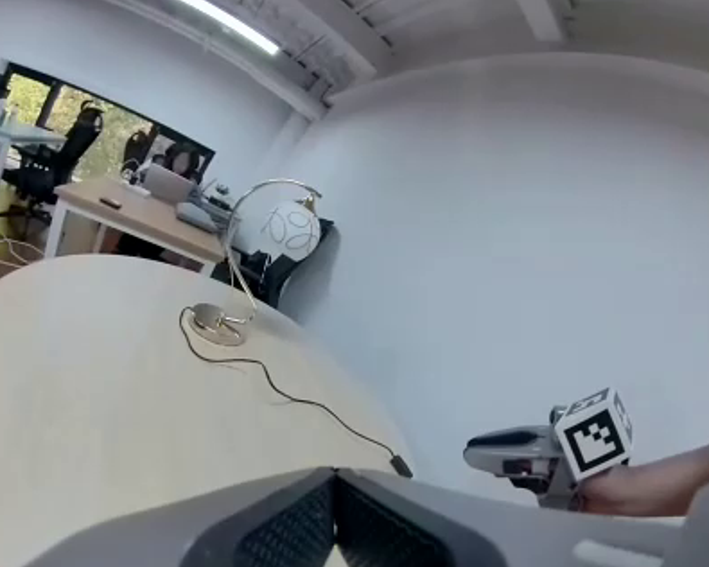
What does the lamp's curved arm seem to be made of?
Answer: It seems to be made of shiny metal.
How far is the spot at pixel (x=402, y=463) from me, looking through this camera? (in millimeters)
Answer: Its depth is about 501 mm.
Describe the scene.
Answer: A lamp with a curved arm and a round shade stands on a pale table, with its cord running across the top. Behind it are a desk with a laptop, some office chairs and windows with trees outside. On the right, a hand holds a gripper device with a black-and-white marker cube.
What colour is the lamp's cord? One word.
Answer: Black
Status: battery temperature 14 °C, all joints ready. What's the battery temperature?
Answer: 14 °C
